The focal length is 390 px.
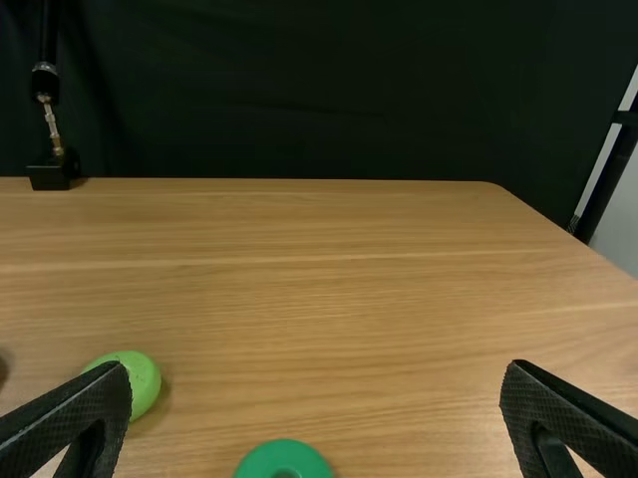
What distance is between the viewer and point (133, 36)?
585 millimetres

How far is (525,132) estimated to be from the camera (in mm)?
739

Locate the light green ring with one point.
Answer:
(142, 376)

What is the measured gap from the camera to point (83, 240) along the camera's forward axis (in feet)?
1.398

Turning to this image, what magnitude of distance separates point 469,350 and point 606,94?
0.685 m

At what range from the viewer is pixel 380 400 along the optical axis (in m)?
0.277

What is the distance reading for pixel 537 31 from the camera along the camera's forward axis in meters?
0.652

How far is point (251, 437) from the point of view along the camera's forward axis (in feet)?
0.805

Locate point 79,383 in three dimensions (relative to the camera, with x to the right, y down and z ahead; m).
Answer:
(-0.048, 0.029, 0.078)

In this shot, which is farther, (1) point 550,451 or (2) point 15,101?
(2) point 15,101

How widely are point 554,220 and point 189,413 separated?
864 millimetres

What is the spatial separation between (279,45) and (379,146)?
24.6 cm

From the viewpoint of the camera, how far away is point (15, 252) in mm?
397

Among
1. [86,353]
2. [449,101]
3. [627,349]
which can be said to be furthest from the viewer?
[449,101]

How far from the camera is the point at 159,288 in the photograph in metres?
0.366

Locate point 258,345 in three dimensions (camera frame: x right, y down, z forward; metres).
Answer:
(-0.044, 0.085, 0.314)

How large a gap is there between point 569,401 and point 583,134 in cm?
87.4

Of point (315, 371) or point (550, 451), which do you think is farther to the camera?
point (315, 371)
